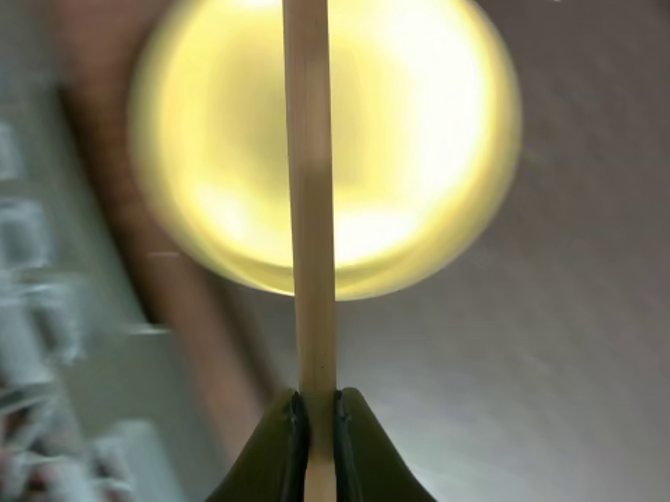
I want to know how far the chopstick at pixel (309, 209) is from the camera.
Looks like 8.7 cm.
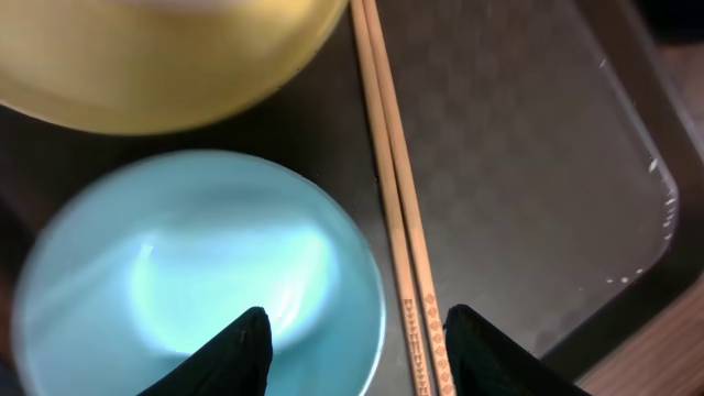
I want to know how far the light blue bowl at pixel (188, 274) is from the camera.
Looks like 15.8 cm.
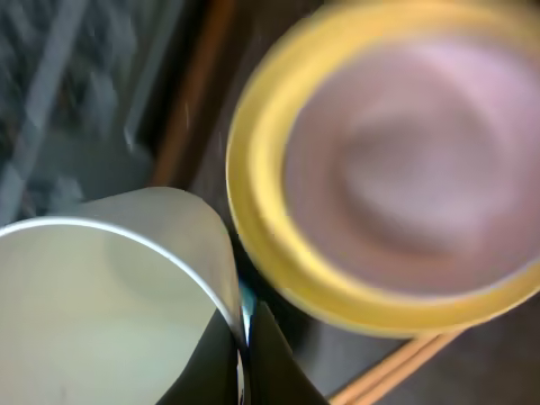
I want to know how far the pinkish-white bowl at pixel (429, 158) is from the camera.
Looks like 20.9 cm.
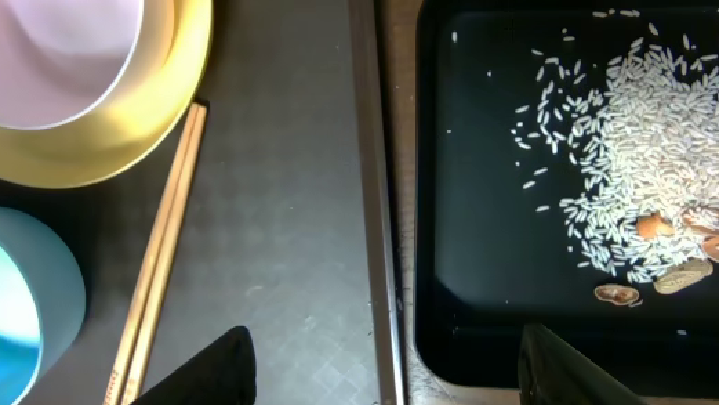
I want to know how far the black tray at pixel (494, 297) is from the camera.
Looks like 24.0 cm.
